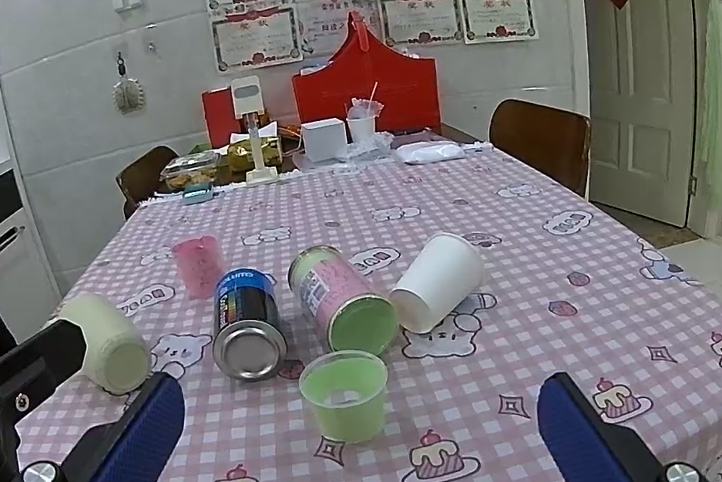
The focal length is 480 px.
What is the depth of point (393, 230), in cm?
69.4
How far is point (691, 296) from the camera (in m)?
0.424
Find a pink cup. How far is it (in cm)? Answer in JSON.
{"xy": [197, 264], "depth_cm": 55.2}
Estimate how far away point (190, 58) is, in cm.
137.7
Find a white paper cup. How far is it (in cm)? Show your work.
Location: (438, 282)
Endpoints: (413, 261), (457, 305)
Apparent size = √((457 - 413)² + (305 - 261)²) = 62 px
Real size ≈ 6.1 cm
Depth = focal length · real size / apparent size = 480 · 6.1 / 62 = 47.2 cm
